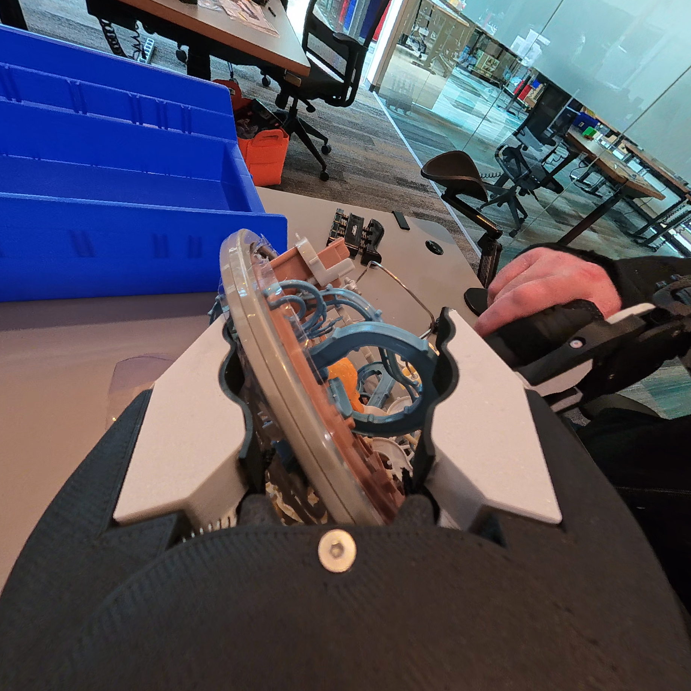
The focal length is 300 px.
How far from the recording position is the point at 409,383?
156mm

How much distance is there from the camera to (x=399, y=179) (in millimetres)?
2470

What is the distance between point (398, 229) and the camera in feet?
1.644

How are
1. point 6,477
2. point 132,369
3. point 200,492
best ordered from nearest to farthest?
point 200,492
point 6,477
point 132,369

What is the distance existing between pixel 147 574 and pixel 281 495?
0.284ft

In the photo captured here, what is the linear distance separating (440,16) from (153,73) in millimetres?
4432

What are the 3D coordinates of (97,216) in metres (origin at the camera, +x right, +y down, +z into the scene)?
(-0.155, -0.081, 0.185)

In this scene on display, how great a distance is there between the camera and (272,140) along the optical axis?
58.31 inches

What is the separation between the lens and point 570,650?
0.041 m

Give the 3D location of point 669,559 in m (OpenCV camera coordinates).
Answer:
(0.327, 0.215, 0.317)

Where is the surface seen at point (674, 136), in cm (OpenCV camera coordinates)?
(147.1, -94.1, 136.4)

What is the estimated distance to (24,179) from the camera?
11.05 inches

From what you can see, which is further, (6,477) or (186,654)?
(6,477)

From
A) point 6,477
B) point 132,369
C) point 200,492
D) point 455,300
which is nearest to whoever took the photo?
point 200,492

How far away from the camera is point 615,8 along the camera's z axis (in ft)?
5.107

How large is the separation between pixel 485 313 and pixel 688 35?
2.197 meters

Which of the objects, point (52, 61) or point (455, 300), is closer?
point (52, 61)

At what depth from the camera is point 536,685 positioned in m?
0.038

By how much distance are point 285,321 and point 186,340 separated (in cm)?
19.0

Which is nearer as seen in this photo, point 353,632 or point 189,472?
point 353,632

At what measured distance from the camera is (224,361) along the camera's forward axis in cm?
9.7

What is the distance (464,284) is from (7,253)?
1.651ft

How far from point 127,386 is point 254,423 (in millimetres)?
167
